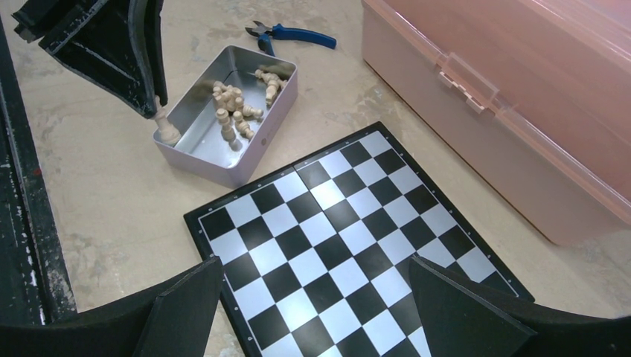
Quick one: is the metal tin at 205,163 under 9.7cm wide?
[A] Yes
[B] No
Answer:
B
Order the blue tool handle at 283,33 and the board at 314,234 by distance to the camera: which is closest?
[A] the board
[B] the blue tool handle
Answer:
A
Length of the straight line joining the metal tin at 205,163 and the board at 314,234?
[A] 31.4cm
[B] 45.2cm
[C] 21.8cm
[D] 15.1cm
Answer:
D
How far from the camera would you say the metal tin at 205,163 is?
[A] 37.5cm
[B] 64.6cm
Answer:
A
